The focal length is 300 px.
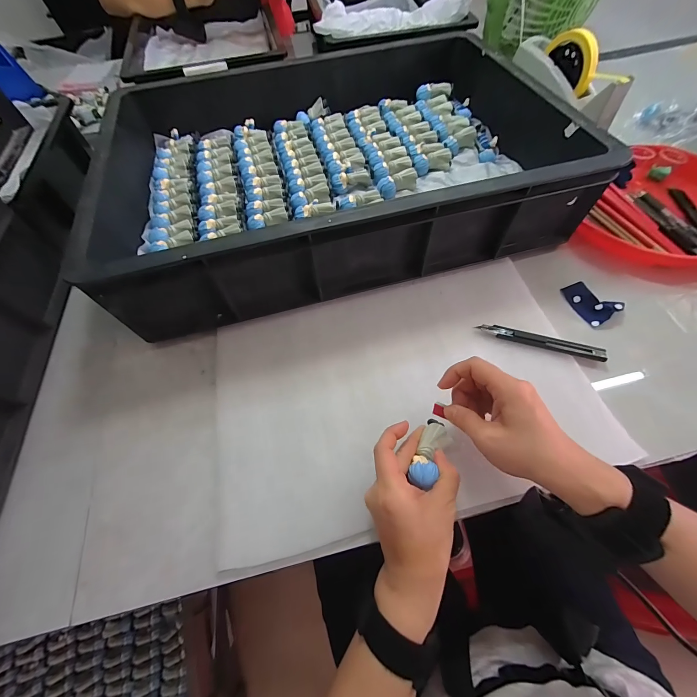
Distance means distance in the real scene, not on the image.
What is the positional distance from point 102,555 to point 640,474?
44.6cm

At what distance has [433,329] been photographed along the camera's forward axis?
0.372 metres

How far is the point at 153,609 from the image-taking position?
69.9 cm

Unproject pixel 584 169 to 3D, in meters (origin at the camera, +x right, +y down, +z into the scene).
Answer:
(0.256, -0.194, 0.325)

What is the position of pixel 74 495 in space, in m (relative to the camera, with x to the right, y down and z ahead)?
(-0.279, 0.150, 0.305)

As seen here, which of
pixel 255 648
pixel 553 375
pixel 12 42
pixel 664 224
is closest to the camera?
pixel 553 375

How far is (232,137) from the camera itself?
50.4 centimetres

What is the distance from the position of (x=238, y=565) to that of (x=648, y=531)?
309 millimetres

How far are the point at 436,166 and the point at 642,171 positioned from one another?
1.075 ft

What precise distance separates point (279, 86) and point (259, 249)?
1.446 feet

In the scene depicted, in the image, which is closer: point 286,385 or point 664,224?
point 286,385

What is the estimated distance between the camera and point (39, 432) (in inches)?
13.16

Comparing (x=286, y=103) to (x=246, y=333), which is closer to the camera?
(x=246, y=333)

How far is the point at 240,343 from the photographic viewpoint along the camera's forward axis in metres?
0.369

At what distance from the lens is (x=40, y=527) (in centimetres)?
29.2

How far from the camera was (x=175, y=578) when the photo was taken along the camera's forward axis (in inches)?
10.32

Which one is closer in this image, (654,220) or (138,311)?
(138,311)

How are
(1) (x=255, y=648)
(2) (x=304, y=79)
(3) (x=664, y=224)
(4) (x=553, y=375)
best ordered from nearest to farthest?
(4) (x=553, y=375)
(3) (x=664, y=224)
(2) (x=304, y=79)
(1) (x=255, y=648)

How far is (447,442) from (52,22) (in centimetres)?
229.1

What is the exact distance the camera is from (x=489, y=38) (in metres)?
0.587

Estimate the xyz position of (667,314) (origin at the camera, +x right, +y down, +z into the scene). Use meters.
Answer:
(0.381, -0.041, 0.358)

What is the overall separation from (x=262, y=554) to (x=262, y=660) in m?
0.807

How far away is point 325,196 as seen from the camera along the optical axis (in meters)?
0.422
